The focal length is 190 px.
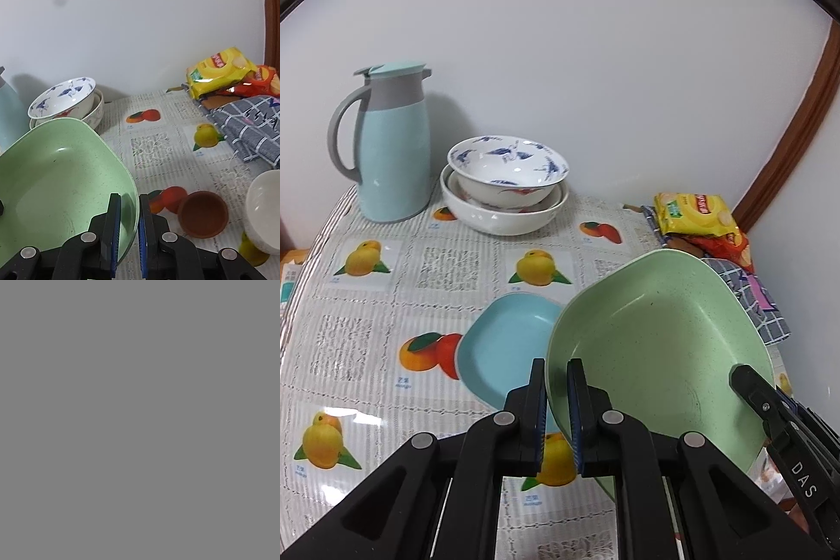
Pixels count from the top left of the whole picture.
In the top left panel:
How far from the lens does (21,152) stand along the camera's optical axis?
0.519 feet

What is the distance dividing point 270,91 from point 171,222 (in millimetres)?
393

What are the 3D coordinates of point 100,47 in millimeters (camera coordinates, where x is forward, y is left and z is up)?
(472, 103, 250)

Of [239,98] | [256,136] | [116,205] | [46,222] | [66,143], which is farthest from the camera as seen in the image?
[239,98]

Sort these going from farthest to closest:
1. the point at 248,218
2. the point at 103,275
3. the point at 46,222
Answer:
the point at 248,218, the point at 46,222, the point at 103,275

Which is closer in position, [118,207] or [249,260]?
[118,207]

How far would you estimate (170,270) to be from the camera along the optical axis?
0.205 ft

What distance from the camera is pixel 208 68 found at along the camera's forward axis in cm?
44.3

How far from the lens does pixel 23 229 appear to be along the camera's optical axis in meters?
0.13

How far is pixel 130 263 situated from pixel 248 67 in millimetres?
462

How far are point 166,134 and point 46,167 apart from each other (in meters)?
0.28

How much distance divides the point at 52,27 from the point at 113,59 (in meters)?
0.19

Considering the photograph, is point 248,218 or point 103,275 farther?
point 248,218

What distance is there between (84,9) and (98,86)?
0.752ft

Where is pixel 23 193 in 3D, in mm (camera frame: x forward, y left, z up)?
(151, 108, -49)

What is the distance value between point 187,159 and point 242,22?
488mm

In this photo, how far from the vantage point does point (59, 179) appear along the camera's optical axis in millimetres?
155

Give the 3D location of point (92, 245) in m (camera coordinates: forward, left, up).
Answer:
(0.070, 0.019, -0.043)

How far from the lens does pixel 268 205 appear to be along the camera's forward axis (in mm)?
240

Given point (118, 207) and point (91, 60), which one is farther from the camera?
point (91, 60)

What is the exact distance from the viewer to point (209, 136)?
38.1 centimetres

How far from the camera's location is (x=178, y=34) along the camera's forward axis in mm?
480

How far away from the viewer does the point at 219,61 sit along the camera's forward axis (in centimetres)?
43.2
